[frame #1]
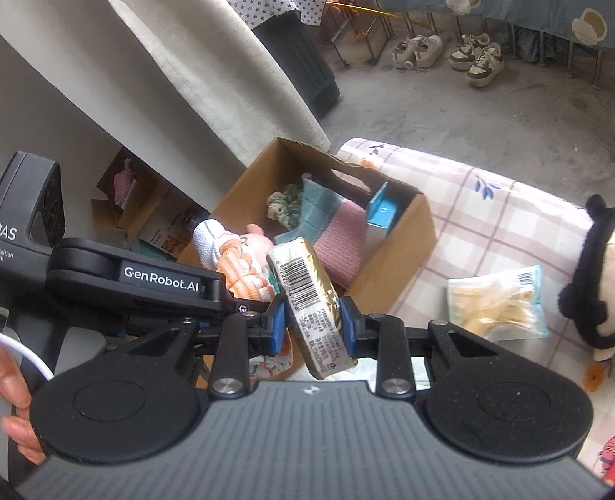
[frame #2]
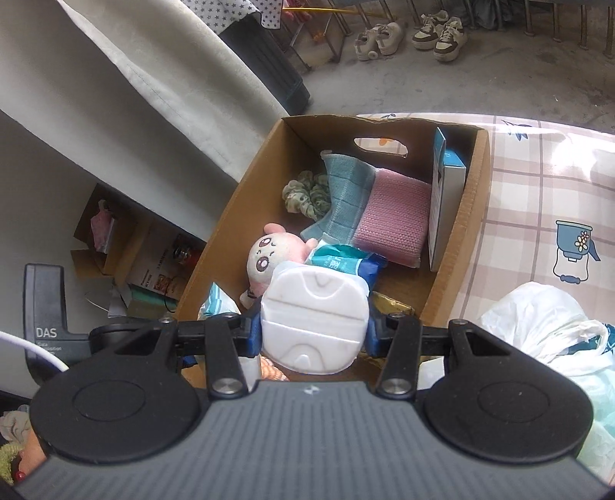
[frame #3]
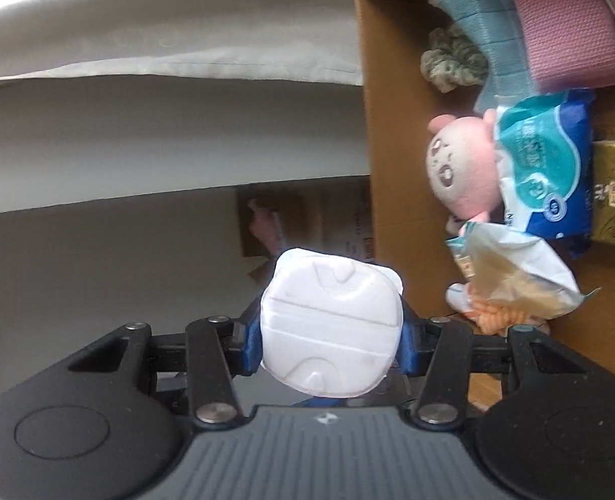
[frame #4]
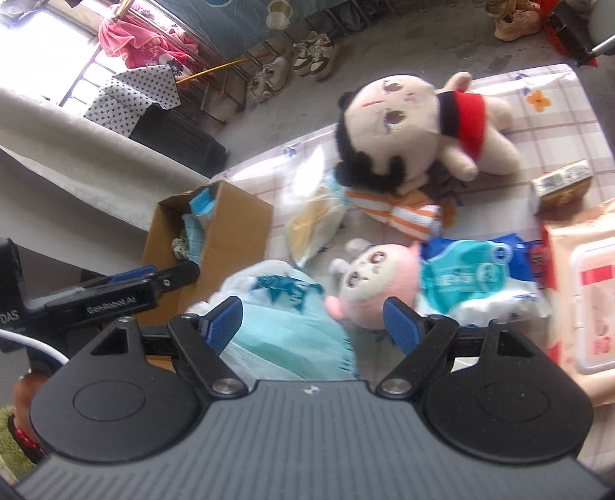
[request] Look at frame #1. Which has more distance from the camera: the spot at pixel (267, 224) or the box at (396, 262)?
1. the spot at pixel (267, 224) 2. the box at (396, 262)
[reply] 1. the spot at pixel (267, 224)
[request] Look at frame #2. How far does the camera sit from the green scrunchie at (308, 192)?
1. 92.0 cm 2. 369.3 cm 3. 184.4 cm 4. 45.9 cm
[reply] 4. 45.9 cm
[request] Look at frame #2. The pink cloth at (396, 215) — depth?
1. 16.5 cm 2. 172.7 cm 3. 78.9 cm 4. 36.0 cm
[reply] 4. 36.0 cm
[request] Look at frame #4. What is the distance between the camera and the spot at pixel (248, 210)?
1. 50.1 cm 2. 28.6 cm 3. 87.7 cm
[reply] 1. 50.1 cm
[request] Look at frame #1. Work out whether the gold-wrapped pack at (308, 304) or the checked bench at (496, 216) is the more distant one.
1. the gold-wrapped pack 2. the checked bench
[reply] 2. the checked bench
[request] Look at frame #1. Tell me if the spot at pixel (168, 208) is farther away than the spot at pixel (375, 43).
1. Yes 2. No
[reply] 2. No
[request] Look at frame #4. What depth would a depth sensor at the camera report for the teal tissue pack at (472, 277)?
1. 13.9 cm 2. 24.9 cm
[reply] 2. 24.9 cm
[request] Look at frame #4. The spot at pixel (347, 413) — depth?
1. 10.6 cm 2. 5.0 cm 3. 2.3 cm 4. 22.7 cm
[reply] 2. 5.0 cm
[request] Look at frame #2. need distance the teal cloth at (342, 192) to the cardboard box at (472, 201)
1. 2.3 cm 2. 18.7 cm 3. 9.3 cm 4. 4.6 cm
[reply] 2. 18.7 cm
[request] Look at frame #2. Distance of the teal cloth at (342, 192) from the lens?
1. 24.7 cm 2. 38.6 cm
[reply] 2. 38.6 cm
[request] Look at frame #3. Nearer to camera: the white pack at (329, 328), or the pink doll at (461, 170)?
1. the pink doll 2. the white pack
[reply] 2. the white pack
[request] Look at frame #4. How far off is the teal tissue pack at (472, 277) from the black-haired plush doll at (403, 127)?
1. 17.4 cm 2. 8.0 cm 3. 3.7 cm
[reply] 1. 17.4 cm
